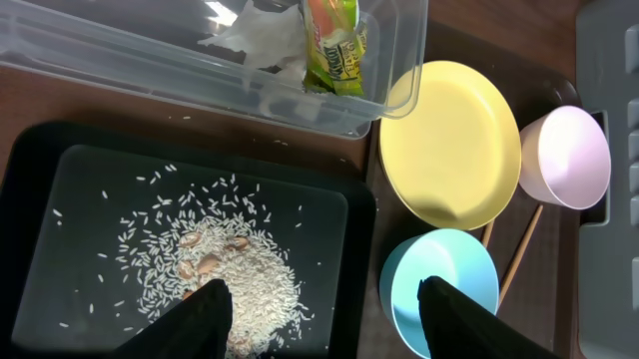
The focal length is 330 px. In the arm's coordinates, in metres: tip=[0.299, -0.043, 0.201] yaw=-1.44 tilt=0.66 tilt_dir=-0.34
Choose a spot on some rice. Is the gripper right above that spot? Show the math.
Rice: at (221, 269)
Going straight down, the gripper lands at: (243, 242)
Gap right in the picture ≈ -0.018 m
Gap up in the picture ≈ -0.023 m
Picture right, in the arm's axes = (cos(yaw), sin(yaw)) = (cos(-1.44), sin(-1.44)) = (0.130, -0.991)
Picture up, in the arm's axes = (-sin(yaw), cos(yaw)) = (0.991, 0.130)
Move = gap right · picture right + gap up · picture up = -0.018 · (0.130, -0.991) + (-0.023) · (0.991, 0.130) = (-0.025, 0.015) m
New position = tip + move = (0.299, -0.043) + (-0.025, 0.015) = (0.274, -0.028) m
Length of the move = √((-0.025)² + 0.015²) = 0.029 m
Lined up (within 0.02 m)? 0.029 ≥ 0.02, so no
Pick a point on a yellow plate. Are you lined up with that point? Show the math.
Yellow plate: at (454, 141)
Going straight down, the gripper lands at: (243, 242)
Gap right in the picture ≈ 0.230 m
Gap up in the picture ≈ 0.112 m
Picture right, in the arm's axes = (cos(yaw), sin(yaw)) = (cos(-1.44), sin(-1.44)) = (0.130, -0.991)
Picture up, in the arm's axes = (-sin(yaw), cos(yaw)) = (0.991, 0.130)
Move = gap right · picture right + gap up · picture up = 0.230 · (0.130, -0.991) + 0.112 · (0.991, 0.130) = (0.141, -0.213) m
New position = tip + move = (0.299, -0.043) + (0.141, -0.213) = (0.440, -0.256) m
Length of the move = √(0.141² + (-0.213)²) = 0.255 m
Lined up (within 0.02 m)? 0.255 ≥ 0.02, so no
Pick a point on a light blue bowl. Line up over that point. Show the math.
Light blue bowl: at (461, 257)
Going straight down, the gripper lands at: (243, 242)
Gap right in the picture ≈ 0.215 m
Gap up in the picture ≈ -0.016 m
Picture right, in the arm's axes = (cos(yaw), sin(yaw)) = (cos(-1.44), sin(-1.44)) = (0.130, -0.991)
Picture up, in the arm's axes = (-sin(yaw), cos(yaw)) = (0.991, 0.130)
Move = gap right · picture right + gap up · picture up = 0.215 · (0.130, -0.991) + (-0.016) · (0.991, 0.130) = (0.012, -0.215) m
New position = tip + move = (0.299, -0.043) + (0.012, -0.215) = (0.311, -0.258) m
Length of the move = √(0.012² + (-0.215)²) = 0.215 m
Lined up before the move (within 0.02 m)? 0.215 ≥ 0.02, so no
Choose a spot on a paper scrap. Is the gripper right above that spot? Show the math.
Paper scrap: at (255, 41)
Going straight down, the gripper lands at: (243, 242)
Gap right in the picture ≈ 0.000 m
Gap up in the picture ≈ 0.177 m
Picture right, in the arm's axes = (cos(yaw), sin(yaw)) = (cos(-1.44), sin(-1.44)) = (0.130, -0.991)
Picture up, in the arm's axes = (-sin(yaw), cos(yaw)) = (0.991, 0.130)
Move = gap right · picture right + gap up · picture up = 0.000 · (0.130, -0.991) + 0.177 · (0.991, 0.130) = (0.175, 0.023) m
New position = tip + move = (0.299, -0.043) + (0.175, 0.023) = (0.474, -0.020) m
Length of the move = √(0.175² + 0.023²) = 0.177 m
Lined up (within 0.02 m)? 0.177 ≥ 0.02, so no
